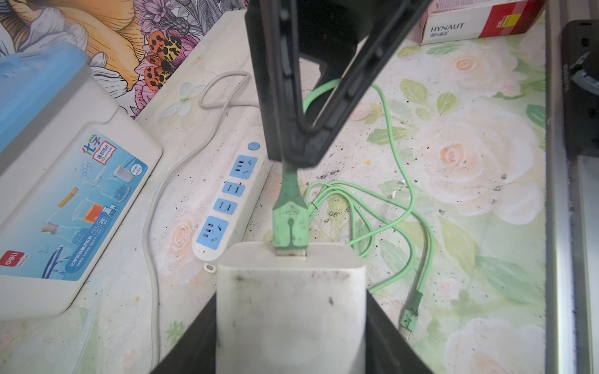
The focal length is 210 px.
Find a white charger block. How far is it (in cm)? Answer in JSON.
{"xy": [292, 303], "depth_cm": 6.8}
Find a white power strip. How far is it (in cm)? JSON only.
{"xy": [225, 221], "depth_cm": 26.1}
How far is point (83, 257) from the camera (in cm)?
30.1
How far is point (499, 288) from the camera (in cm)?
18.3
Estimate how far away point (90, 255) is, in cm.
30.9
